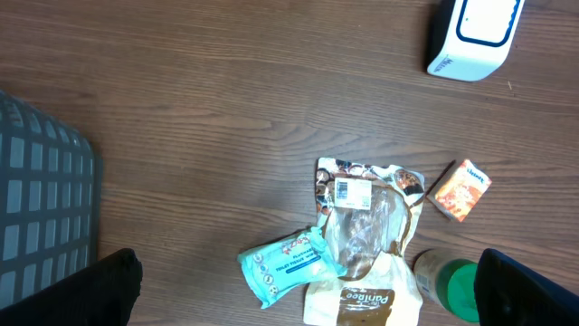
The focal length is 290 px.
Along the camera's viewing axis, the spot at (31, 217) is 25.7 centimeters out.
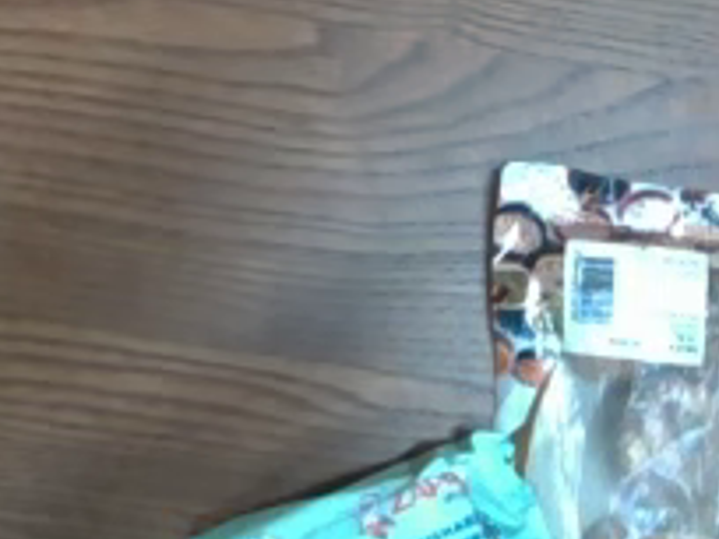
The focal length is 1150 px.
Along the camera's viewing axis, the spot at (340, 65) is 41.8 centimeters out.
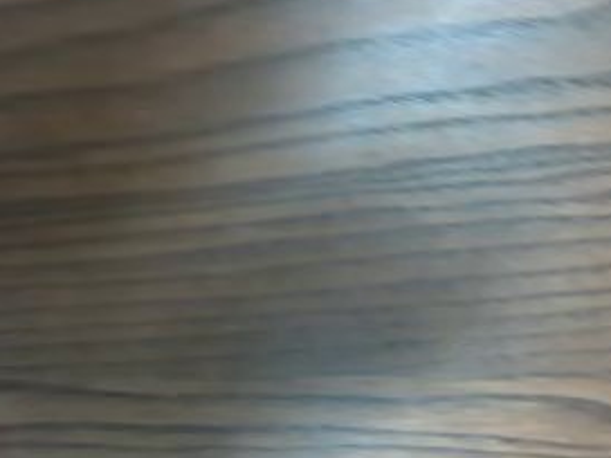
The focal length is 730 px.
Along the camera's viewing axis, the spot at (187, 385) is 20.4 centimeters out.
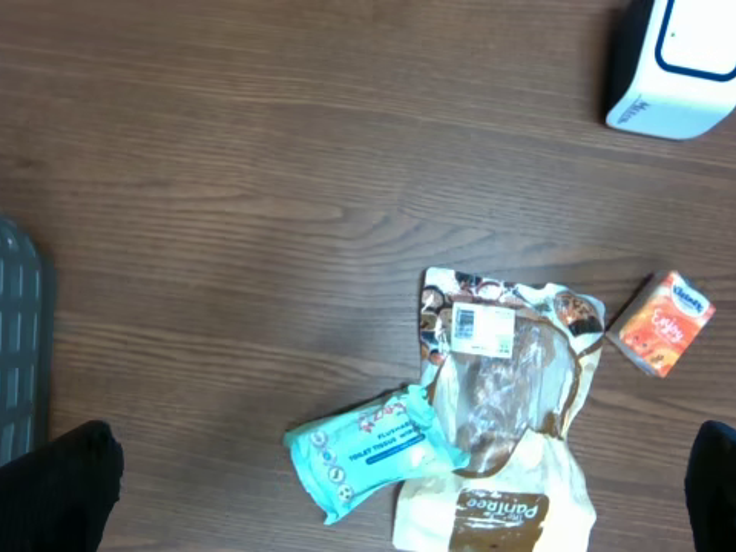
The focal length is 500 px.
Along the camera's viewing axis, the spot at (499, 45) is 44.8 centimeters out.
